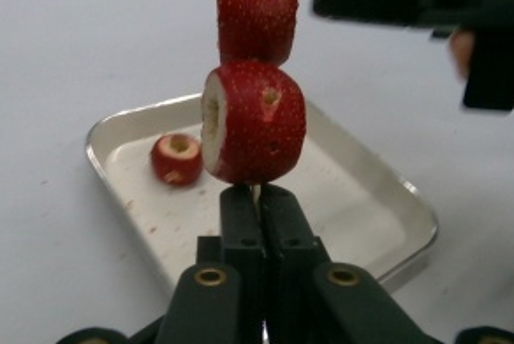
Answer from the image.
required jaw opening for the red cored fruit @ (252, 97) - 2.5 centimeters
